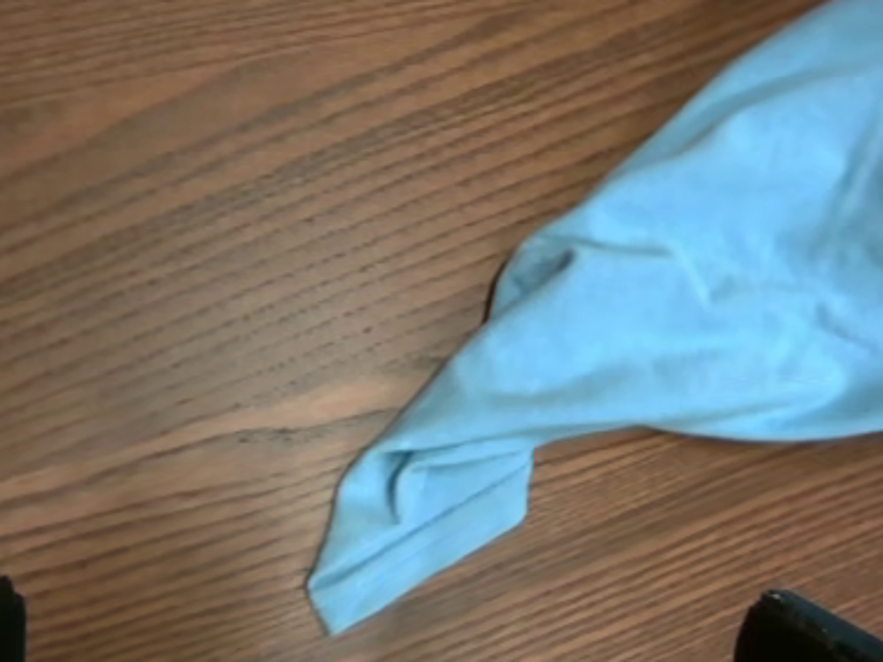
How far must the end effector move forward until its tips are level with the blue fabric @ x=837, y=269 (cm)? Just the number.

20.5

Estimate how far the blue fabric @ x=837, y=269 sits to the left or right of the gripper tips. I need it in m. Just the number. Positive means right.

+0.175

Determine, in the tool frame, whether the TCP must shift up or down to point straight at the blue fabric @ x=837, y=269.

down

